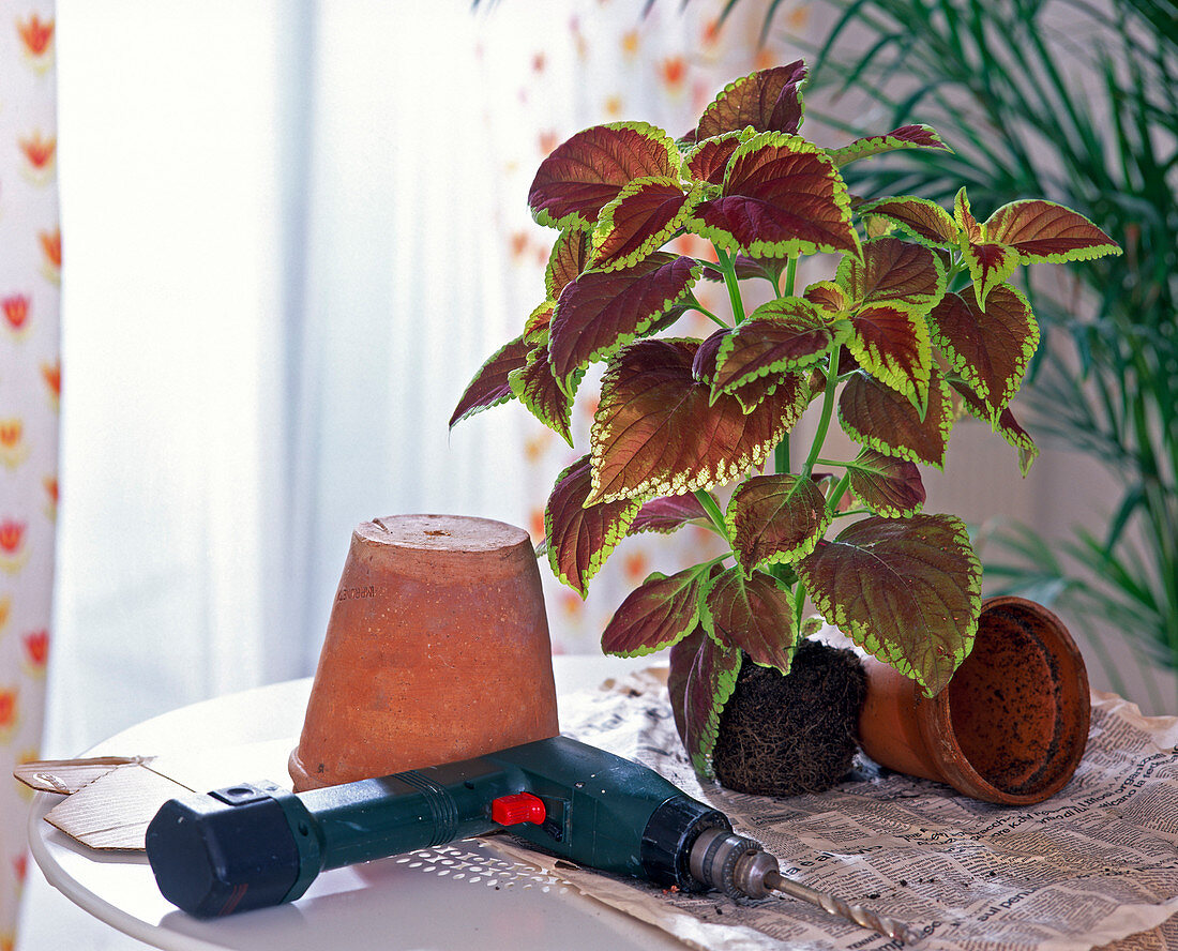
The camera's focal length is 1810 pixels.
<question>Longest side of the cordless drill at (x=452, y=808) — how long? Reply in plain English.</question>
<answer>That's around 350 mm.</answer>
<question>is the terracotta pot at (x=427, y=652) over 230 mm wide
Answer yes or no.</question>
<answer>no</answer>
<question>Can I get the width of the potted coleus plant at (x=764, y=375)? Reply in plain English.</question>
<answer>Somewhere near 339 mm.</answer>
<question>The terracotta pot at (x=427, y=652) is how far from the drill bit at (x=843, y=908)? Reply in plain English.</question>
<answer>Approximately 236 mm.</answer>
